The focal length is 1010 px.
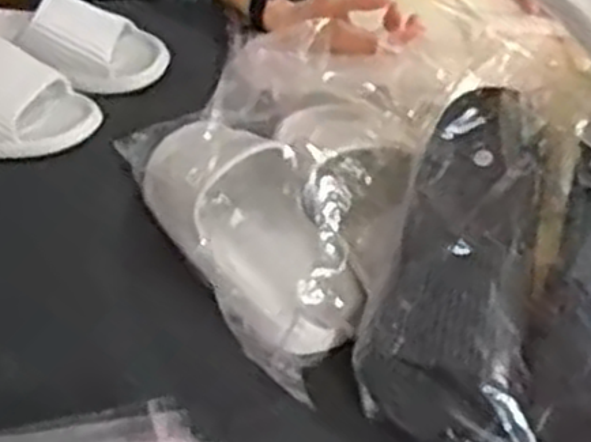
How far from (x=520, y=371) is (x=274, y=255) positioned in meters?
0.235

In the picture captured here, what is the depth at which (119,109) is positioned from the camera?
98.5 cm

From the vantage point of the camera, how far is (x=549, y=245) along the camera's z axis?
69.9 cm

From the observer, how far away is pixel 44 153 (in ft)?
3.034

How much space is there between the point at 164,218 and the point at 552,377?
13.29 inches

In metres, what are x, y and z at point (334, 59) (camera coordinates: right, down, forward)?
(0.036, -0.148, 0.924)

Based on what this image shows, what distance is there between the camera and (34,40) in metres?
0.983

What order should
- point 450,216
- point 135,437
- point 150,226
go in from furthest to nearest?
1. point 150,226
2. point 450,216
3. point 135,437

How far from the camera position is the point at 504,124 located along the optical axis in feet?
2.363

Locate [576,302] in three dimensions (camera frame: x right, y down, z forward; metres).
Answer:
(0.178, 0.052, 0.635)

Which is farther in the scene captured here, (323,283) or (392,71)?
(392,71)

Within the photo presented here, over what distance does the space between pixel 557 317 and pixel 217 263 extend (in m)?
0.259

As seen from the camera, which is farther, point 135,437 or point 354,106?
point 354,106

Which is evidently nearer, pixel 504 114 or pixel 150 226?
pixel 504 114

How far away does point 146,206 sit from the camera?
0.850 m

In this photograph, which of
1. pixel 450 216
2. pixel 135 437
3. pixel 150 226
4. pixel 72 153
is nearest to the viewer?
pixel 135 437

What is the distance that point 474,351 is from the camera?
2.161 feet

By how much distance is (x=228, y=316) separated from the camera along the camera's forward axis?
732mm

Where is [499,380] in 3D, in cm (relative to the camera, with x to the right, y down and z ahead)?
(13.2, 10.3, 65.0)

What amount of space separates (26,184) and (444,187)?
0.372m

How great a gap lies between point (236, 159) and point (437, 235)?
19.9 cm

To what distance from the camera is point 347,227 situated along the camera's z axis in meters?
0.756

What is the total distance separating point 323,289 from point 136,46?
0.433m
